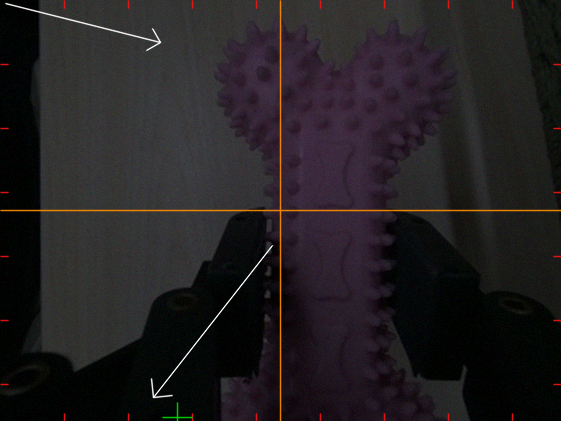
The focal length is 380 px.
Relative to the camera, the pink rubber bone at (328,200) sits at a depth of 2.9 in.
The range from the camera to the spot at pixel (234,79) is 3.0 in.
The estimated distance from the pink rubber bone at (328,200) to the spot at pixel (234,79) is 1.2 in.
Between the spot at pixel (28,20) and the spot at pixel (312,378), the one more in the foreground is the spot at pixel (312,378).
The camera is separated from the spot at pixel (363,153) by 2.9 in.
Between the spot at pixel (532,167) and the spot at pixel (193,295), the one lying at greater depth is the spot at pixel (532,167).
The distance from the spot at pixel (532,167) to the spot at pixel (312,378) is 5.7 in.
